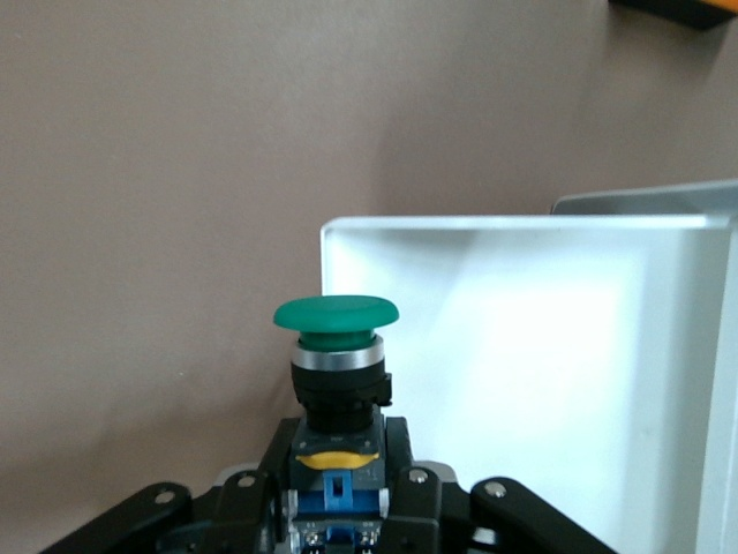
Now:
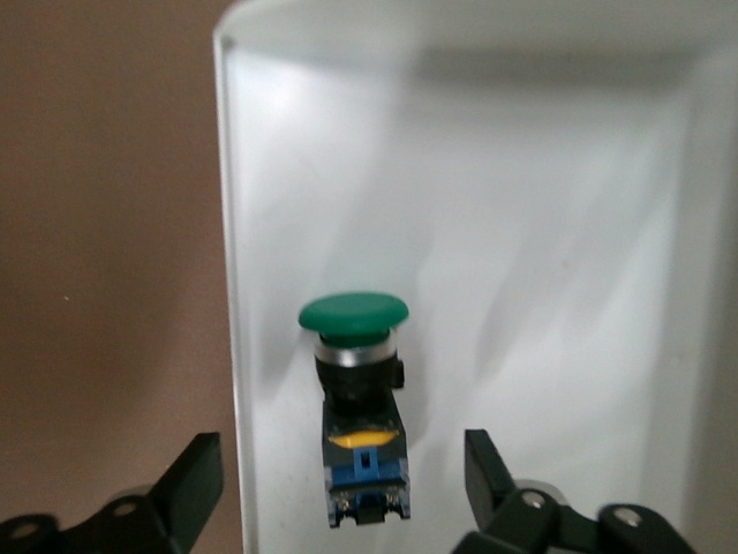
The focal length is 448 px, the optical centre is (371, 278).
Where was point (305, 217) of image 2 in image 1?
hidden
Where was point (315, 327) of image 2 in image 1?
moved
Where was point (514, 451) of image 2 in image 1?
hidden
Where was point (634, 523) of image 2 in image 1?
on the gripper
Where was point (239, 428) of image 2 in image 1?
hidden
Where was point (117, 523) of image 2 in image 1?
on the gripper
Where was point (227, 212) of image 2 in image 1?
hidden
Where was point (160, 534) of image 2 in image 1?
on the gripper
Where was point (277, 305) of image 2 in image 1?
hidden
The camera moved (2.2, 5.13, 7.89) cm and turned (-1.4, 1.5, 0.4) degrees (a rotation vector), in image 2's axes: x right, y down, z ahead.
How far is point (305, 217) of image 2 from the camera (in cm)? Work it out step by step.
Match in image 1: hidden, so can't triangulate
Depth by eye ≈ 24.5 cm
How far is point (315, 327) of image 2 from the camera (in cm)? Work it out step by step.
Match in image 1: it moved, so can't triangulate
Depth by eye ≈ 21.8 cm
